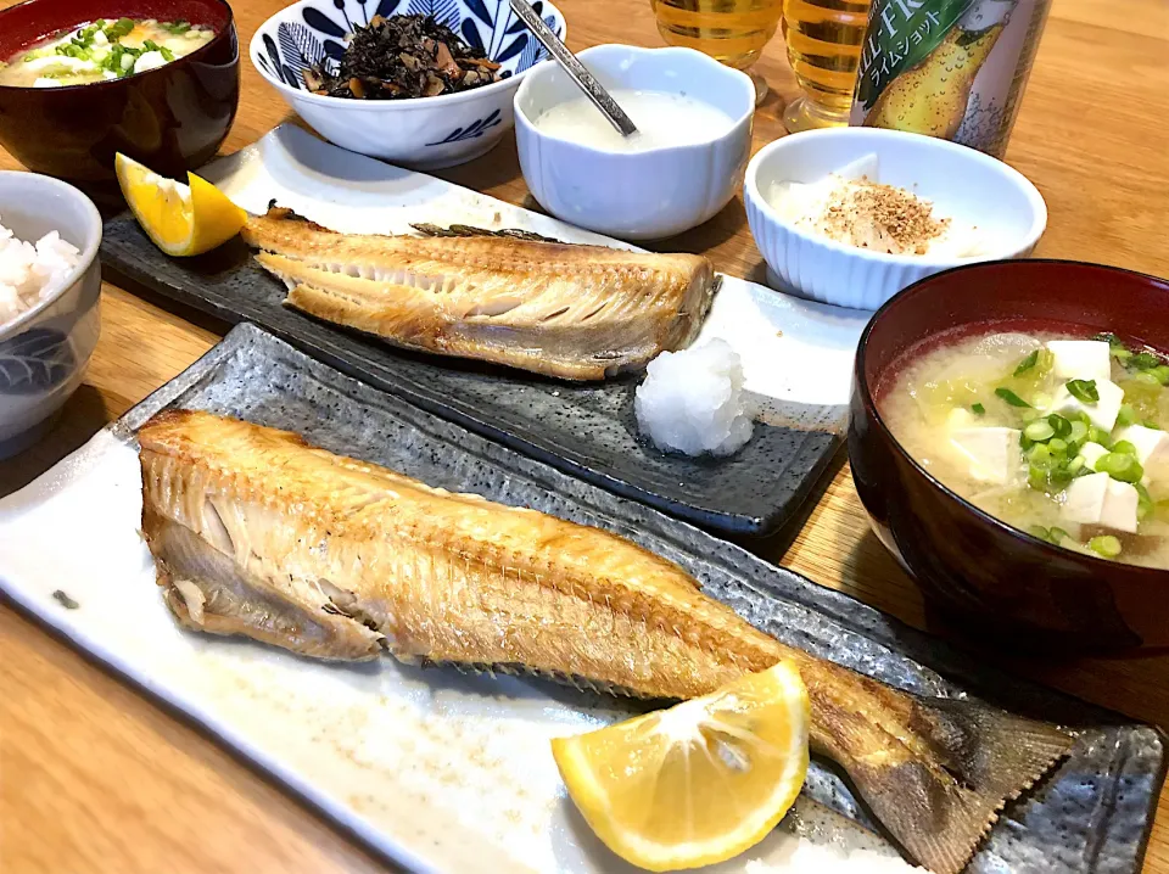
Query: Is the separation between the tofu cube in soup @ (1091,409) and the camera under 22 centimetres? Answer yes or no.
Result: No
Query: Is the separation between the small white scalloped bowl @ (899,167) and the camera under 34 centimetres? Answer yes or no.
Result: No
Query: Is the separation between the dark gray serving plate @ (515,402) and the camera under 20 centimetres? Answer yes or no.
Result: No
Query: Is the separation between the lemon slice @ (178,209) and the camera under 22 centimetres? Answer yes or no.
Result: No
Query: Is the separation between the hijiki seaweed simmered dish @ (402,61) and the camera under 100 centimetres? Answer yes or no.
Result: Yes
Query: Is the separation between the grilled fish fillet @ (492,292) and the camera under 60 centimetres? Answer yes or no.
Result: Yes
